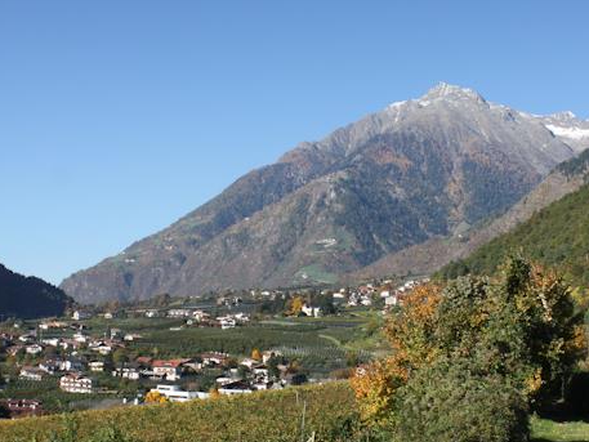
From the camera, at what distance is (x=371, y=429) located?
79.7ft

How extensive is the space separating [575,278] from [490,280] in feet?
127

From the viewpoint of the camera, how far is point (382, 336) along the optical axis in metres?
34.2

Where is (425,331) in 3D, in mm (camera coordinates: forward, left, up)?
(29868, -4689, -3952)

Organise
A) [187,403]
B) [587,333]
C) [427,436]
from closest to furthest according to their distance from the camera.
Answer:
[427,436] < [187,403] < [587,333]

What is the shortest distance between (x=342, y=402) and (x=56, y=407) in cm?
3140

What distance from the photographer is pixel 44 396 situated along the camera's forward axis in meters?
68.6

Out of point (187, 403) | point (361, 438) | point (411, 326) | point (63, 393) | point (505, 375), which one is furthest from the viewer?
point (63, 393)

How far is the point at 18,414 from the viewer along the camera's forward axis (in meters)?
54.3

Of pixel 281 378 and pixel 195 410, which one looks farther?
pixel 281 378

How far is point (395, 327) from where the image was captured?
103 feet

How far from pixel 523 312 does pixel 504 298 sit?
1.15 metres

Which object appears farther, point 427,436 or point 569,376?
point 569,376

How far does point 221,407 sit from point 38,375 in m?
50.3

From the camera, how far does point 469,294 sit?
30628 millimetres

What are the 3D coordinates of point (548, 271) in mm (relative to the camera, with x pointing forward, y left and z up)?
(35981, -10961, -2174)

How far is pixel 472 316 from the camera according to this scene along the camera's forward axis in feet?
96.3

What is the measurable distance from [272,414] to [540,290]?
1092 centimetres

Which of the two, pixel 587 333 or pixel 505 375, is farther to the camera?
pixel 587 333

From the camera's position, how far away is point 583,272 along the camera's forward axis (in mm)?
67590

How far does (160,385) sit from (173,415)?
42.3m

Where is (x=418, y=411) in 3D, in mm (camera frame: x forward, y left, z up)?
(17172, -2536, -3906)

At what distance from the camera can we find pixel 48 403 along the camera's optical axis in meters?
63.0
